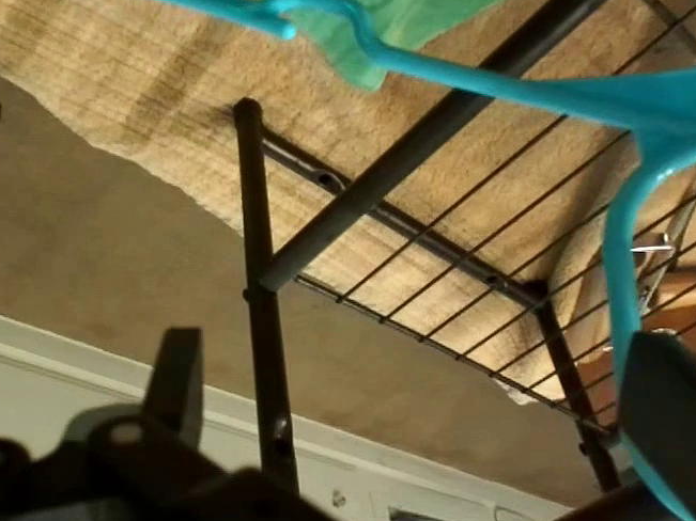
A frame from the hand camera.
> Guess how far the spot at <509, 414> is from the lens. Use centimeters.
229.9
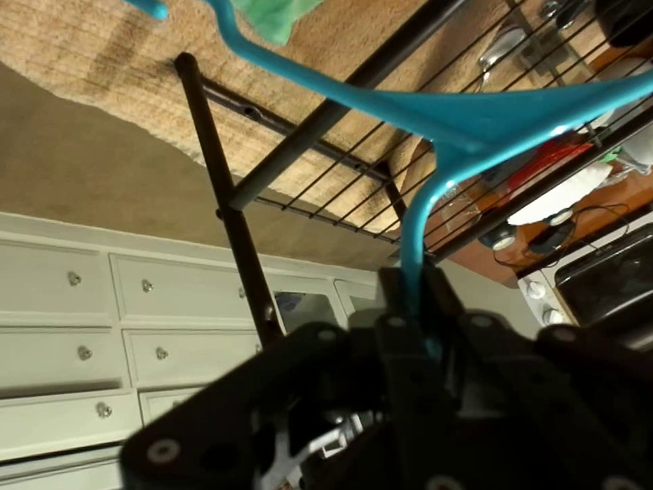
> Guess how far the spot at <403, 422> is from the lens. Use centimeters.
8.4
